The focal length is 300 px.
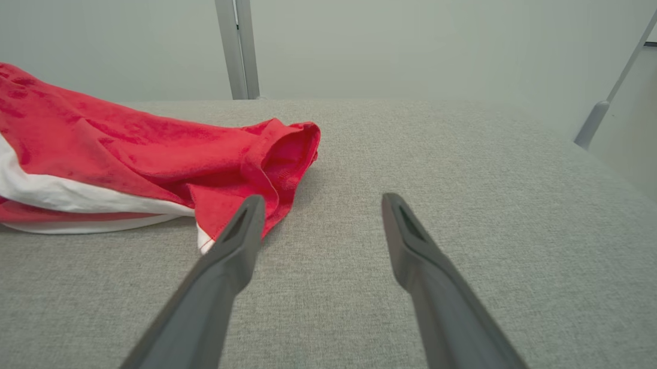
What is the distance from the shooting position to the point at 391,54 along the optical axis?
0.72m

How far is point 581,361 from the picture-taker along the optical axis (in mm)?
166

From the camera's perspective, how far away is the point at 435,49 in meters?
0.73

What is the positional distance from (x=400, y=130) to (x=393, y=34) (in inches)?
17.64

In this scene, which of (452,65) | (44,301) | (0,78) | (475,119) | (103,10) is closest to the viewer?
(44,301)

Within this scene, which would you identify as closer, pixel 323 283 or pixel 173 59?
pixel 323 283

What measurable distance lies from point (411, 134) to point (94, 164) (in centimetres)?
30.7

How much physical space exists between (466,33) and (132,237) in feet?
2.60

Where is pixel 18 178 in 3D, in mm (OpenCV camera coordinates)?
(-216, -4, 188)

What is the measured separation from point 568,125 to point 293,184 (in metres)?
1.00

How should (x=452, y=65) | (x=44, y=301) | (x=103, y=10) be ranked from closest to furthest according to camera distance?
1. (x=44, y=301)
2. (x=103, y=10)
3. (x=452, y=65)

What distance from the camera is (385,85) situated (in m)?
0.77

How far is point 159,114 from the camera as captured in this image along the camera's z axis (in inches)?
14.72

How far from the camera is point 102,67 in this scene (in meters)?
0.67

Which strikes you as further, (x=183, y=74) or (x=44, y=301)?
(x=183, y=74)

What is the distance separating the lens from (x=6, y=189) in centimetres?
18.5

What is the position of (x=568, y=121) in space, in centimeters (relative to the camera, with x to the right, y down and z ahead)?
(69.7, -18.5, 87.8)

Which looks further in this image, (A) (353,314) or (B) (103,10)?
(B) (103,10)

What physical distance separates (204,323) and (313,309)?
12.8cm

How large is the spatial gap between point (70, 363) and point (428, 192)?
27.0cm

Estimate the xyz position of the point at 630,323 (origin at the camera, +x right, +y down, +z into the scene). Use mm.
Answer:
(187, 86, 184)

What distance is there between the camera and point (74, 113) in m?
0.23

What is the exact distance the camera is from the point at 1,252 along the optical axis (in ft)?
0.63
